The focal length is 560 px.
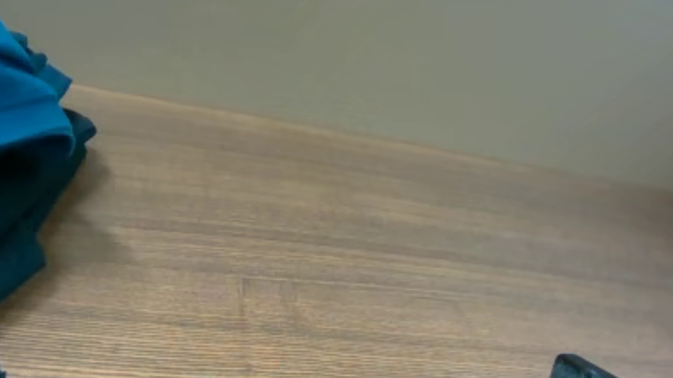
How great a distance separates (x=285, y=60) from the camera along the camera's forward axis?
600mm

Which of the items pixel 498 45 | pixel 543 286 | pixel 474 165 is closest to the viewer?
pixel 543 286

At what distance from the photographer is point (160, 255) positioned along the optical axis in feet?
1.238

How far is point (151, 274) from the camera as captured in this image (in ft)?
1.179

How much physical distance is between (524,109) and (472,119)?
6.4 cm

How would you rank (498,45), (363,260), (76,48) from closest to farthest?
(363,260) < (76,48) < (498,45)

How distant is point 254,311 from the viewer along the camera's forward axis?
1.184 feet

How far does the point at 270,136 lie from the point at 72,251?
0.280 m

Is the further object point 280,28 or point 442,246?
point 280,28

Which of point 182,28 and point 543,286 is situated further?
point 182,28

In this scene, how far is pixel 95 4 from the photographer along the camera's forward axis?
1.719 feet

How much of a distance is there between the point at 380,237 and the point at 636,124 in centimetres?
44.9

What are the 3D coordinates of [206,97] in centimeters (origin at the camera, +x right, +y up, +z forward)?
(-14.3, 10.1, 60.3)

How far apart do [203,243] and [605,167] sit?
23.40 inches

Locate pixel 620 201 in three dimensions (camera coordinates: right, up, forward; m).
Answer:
(0.357, -0.016, 0.741)

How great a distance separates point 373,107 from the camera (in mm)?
655

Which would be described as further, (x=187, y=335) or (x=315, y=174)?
(x=315, y=174)

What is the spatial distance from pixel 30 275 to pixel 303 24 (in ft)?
1.260

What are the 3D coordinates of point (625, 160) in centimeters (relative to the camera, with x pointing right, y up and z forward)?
(38.3, 3.8, 77.9)

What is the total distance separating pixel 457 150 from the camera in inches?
28.11

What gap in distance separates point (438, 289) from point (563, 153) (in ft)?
1.282

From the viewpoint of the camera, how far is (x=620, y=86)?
70.9 cm

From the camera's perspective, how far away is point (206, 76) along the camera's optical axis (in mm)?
591
